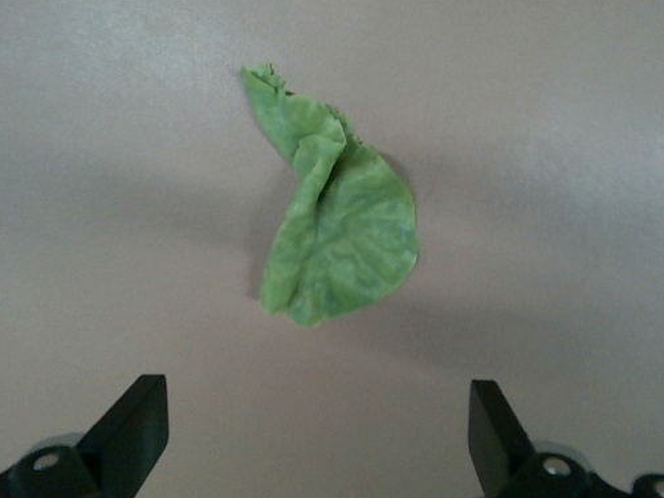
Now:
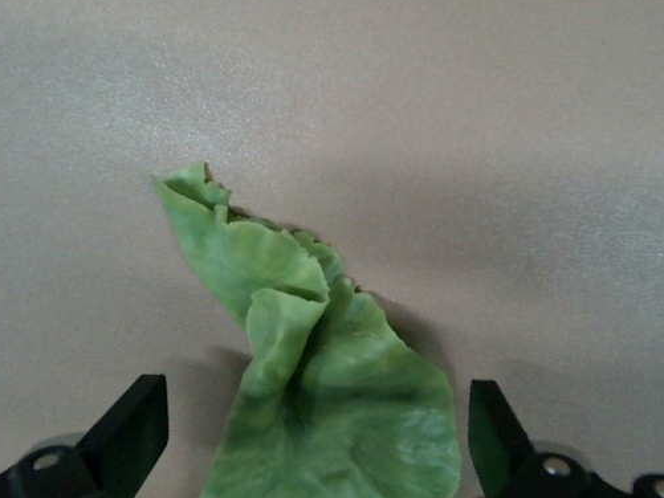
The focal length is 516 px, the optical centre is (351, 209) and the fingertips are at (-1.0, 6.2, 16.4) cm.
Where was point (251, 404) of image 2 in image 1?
[298, 203]
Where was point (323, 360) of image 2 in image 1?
[341, 179]
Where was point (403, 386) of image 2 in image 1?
[387, 197]
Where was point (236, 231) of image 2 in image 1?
[294, 100]
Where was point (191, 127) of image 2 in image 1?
[262, 40]
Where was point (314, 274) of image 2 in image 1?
[337, 129]
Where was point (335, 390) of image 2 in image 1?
[348, 197]
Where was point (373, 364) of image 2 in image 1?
[371, 178]
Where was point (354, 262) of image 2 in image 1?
[359, 128]
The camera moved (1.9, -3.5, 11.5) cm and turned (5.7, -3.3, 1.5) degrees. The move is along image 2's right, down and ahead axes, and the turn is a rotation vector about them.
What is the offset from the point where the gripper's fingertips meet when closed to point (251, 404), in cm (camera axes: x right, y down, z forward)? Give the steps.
In image 1: (298, 203)
Lens distortion: small
Without the rotation = (298, 203) rotated by (-5.7, 3.3, -1.5) degrees = (328, 255)
Parallax in y = 255 - 404 = -149 px
Pixels from centre = 255 - 209 = 46 px
Depth = (focal length · move down - pixels from centre · move ahead) / parallax = (516 · (-3.5) - 46 · 11.5) / (-149) = (-1806 - 529) / (-149) = -2335 / (-149) = 15.7 cm
Right of the camera = (x - centre x) · depth / focal length = (251 - 351) · 15.7 / 516 = -3.0 cm
Down from the camera = (y - centre y) · depth / focal length = (404 - 209) · 15.7 / 516 = 5.9 cm
Offset = (right, down, depth) - fingertips = (-3.0, 5.9, 15.7) - (-1.0, 6.2, 16.4) = (-2.0, -0.3, -0.7) cm
Between the fingers? maybe
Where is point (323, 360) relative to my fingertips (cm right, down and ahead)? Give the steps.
In image 1: (341, 179)
Lens distortion: small
Without the rotation = (341, 179) rotated by (-5.7, 3.3, -1.5) degrees = (371, 230)
Parallax in y = 230 - 360 = -130 px
Pixels from centre = 230 - 209 = 21 px
Depth = (focal length · move down - pixels from centre · move ahead) / parallax = (516 · (-3.5) - 21 · 11.5) / (-130) = (-1806 - 241.5) / (-130) = -2047.5 / (-130) = 15.8 cm
Right of the camera = (x - centre x) · depth / focal length = (323 - 351) · 15.8 / 516 = -0.9 cm
Down from the camera = (y - centre y) · depth / focal length = (360 - 209) · 15.8 / 516 = 4.6 cm
Offset = (right, down, depth) - fingertips = (-0.9, 4.6, 15.8) - (-1.0, 6.2, 16.4) = (0.1, -1.6, -0.6) cm
Between the fingers? maybe
